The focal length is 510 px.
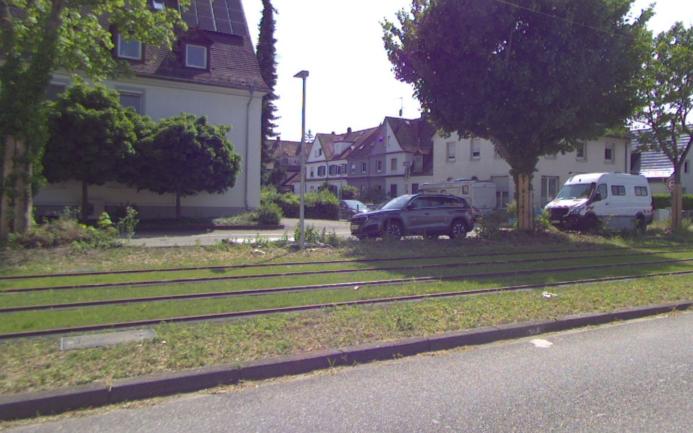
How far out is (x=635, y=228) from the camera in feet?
69.6

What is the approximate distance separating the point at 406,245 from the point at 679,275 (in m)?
6.58

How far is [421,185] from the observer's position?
3935cm

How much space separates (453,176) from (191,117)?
66.1ft

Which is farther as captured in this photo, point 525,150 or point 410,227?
point 525,150

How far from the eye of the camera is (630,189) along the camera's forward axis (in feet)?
75.0

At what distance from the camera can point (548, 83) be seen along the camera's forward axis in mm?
17165

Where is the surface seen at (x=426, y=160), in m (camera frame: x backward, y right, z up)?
(-53.19, 8.31, 5.64)

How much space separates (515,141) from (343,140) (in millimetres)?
52847

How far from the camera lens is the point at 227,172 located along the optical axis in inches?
885

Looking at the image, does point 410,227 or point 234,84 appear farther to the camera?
point 234,84

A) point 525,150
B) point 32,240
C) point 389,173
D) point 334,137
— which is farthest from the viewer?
point 334,137

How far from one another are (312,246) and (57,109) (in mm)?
11766

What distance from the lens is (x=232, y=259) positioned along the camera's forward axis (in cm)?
1094

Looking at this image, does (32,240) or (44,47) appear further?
(44,47)

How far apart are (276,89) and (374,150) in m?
26.1

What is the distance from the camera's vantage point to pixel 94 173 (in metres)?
21.6

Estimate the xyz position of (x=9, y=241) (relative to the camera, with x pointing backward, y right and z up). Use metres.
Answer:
(-11.34, -7.24, -0.50)

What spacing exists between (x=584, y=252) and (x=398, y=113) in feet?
156

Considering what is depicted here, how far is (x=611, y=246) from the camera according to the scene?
15.6 meters

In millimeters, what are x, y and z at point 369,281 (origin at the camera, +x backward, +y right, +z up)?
(-8167, 371, -990)

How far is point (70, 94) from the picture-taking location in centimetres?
1893

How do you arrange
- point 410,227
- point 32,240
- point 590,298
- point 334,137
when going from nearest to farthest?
point 590,298 → point 32,240 → point 410,227 → point 334,137
